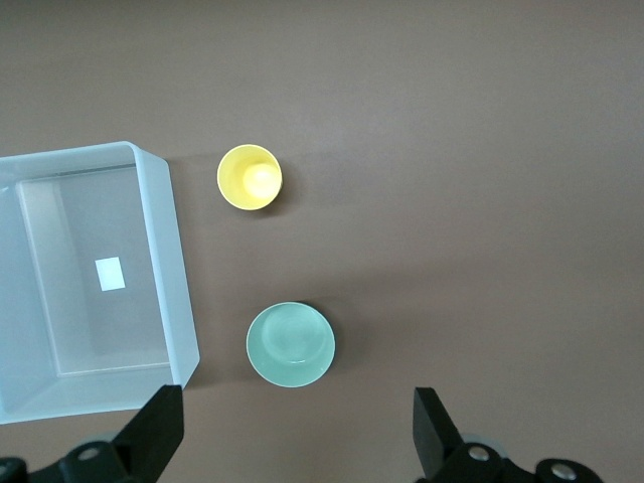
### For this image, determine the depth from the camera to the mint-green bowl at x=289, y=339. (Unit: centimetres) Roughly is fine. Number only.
58

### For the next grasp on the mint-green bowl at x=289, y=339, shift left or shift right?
left

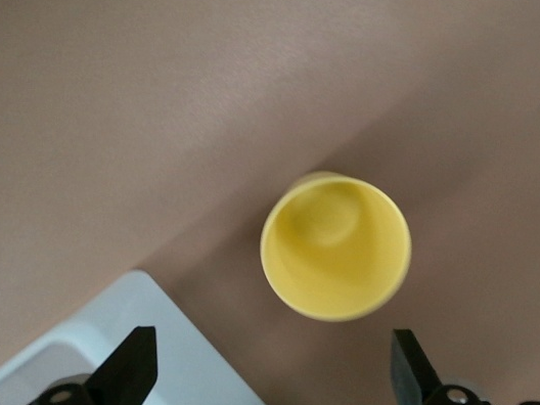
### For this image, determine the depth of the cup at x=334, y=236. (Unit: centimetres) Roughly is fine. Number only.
29

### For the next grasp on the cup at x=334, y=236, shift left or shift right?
right

